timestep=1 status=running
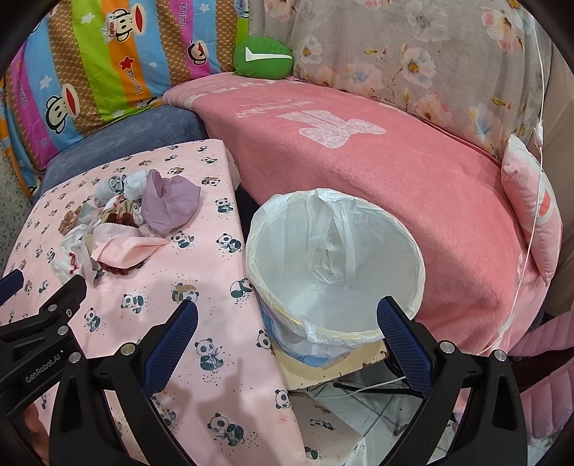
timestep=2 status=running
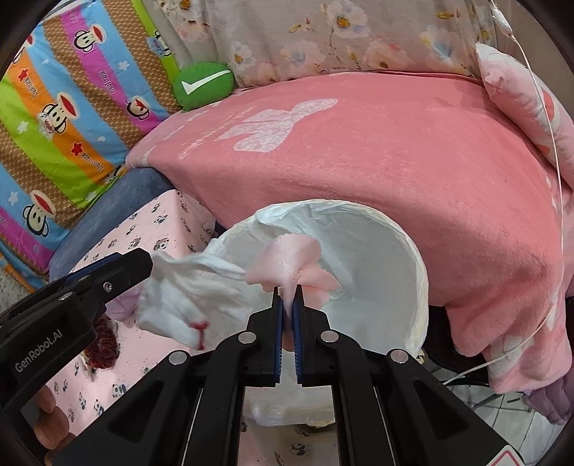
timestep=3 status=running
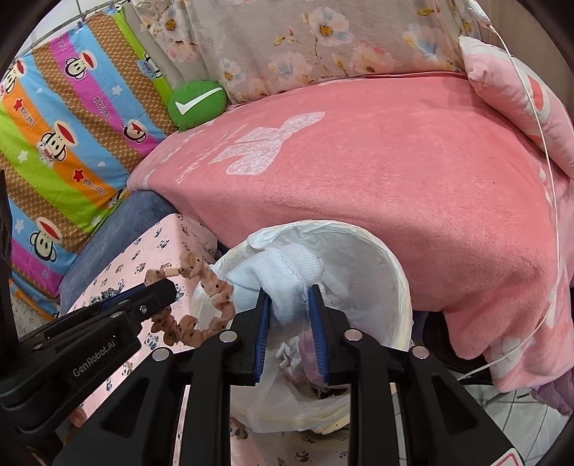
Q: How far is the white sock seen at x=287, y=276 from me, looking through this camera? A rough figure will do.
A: The white sock seen at x=287, y=276 appears at a camera distance of 4 inches.
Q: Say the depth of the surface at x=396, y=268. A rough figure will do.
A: From the lens, the surface at x=396, y=268 is about 8 inches away.
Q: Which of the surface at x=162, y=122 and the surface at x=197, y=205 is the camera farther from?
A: Comparing the surface at x=162, y=122 with the surface at x=197, y=205, the object at greater depth is the surface at x=162, y=122.
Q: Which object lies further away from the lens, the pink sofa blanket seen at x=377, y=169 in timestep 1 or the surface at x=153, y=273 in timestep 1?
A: Comparing the surface at x=153, y=273 in timestep 1 and the pink sofa blanket seen at x=377, y=169 in timestep 1, the more distant object is the pink sofa blanket seen at x=377, y=169 in timestep 1.
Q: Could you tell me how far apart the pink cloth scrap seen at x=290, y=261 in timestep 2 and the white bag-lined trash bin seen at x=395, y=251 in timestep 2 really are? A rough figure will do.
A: The pink cloth scrap seen at x=290, y=261 in timestep 2 and the white bag-lined trash bin seen at x=395, y=251 in timestep 2 sit about 6 inches from each other.
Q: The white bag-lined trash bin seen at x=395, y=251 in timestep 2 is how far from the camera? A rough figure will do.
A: The depth of the white bag-lined trash bin seen at x=395, y=251 in timestep 2 is 9 inches.
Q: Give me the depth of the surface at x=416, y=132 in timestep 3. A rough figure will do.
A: From where the picture was taken, the surface at x=416, y=132 in timestep 3 is about 12 inches away.
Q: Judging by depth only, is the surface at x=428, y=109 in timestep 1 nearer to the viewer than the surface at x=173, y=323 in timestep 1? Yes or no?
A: no
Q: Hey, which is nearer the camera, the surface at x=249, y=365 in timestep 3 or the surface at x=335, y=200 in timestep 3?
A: Of the surface at x=249, y=365 in timestep 3 and the surface at x=335, y=200 in timestep 3, the shallower in depth is the surface at x=249, y=365 in timestep 3.
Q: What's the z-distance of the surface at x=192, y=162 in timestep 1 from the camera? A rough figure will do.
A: The camera depth at the surface at x=192, y=162 in timestep 1 is 17 inches.
